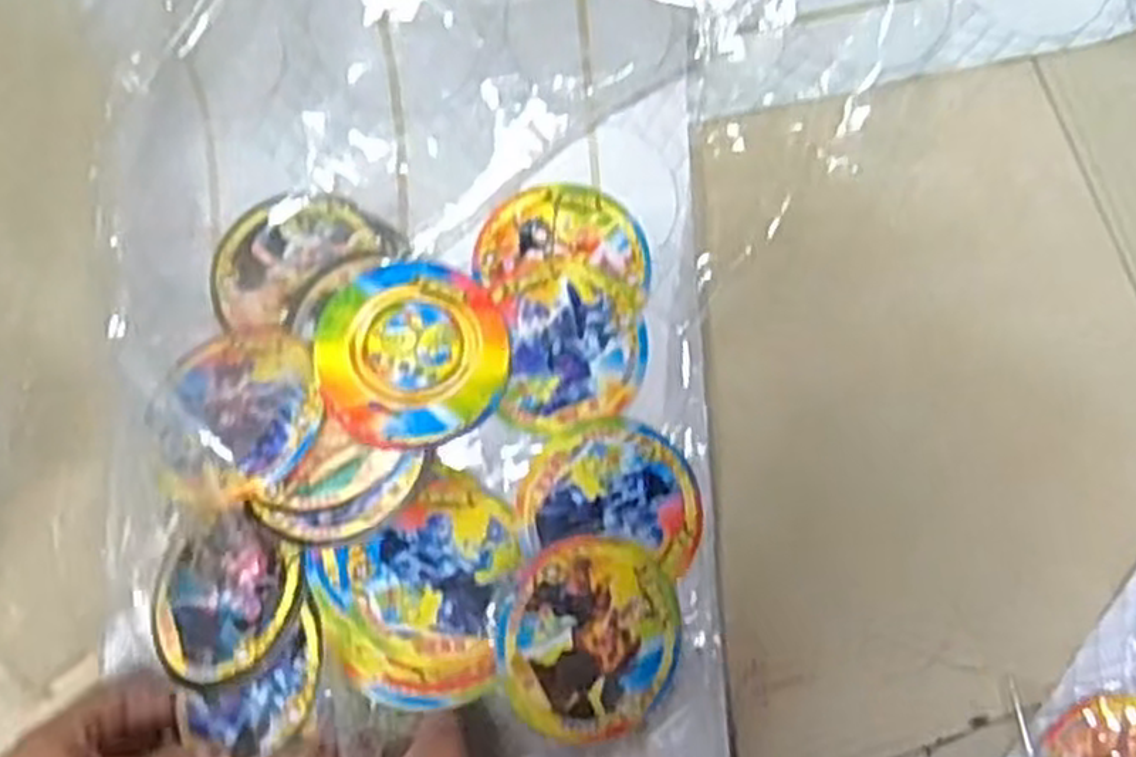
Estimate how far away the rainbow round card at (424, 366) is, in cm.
54.2
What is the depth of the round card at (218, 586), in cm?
51.0
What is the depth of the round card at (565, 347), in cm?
56.0
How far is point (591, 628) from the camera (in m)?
0.51
